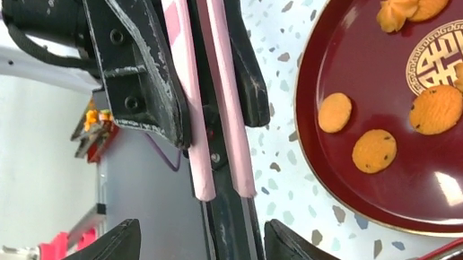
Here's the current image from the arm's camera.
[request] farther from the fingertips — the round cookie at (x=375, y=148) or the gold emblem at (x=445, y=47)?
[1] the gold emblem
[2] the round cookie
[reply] [1]
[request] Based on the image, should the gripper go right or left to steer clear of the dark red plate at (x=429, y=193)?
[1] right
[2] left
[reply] [2]
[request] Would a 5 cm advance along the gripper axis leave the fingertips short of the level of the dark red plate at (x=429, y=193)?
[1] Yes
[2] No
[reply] [1]
